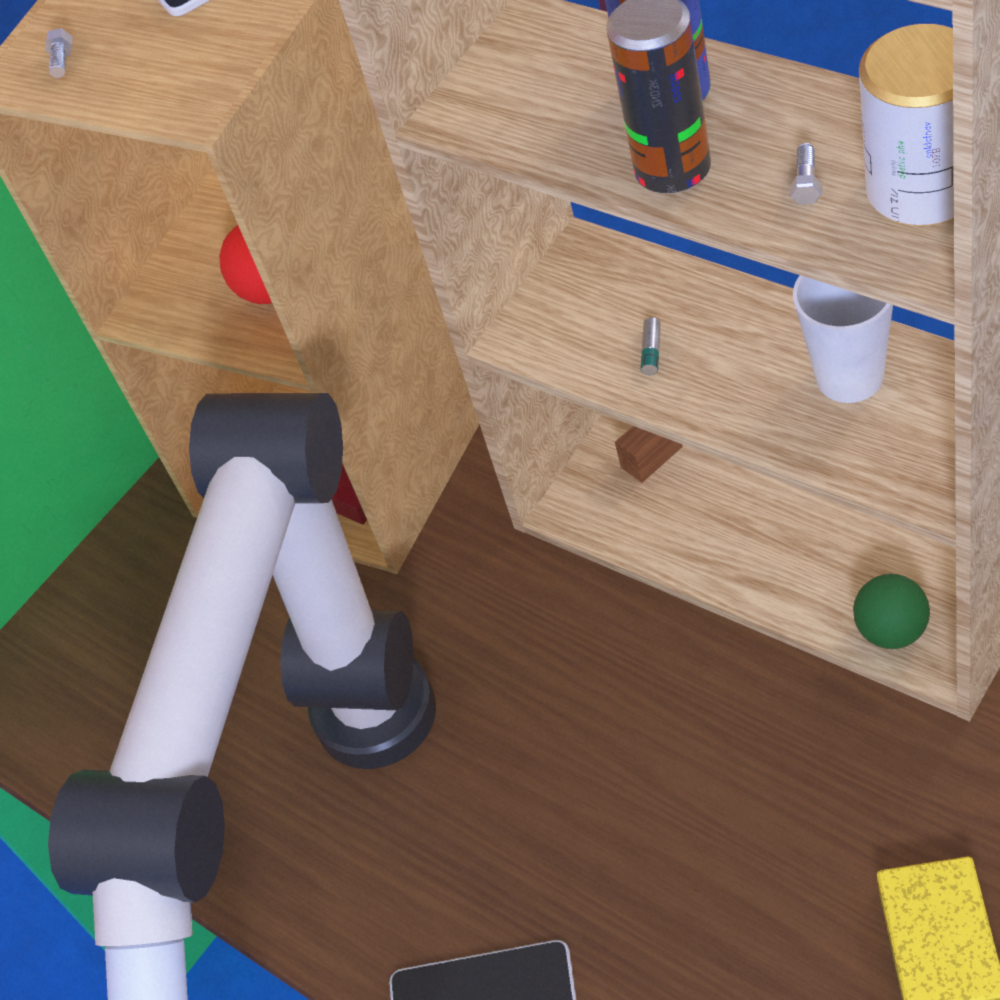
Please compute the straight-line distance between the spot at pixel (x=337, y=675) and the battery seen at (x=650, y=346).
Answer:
Approx. 38 cm
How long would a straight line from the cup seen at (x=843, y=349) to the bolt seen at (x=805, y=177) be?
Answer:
Approx. 19 cm
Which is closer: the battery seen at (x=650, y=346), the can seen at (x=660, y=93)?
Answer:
The can
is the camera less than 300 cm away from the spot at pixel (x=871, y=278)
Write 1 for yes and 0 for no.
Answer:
1
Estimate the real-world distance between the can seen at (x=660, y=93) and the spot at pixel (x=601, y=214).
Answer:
Approx. 180 cm
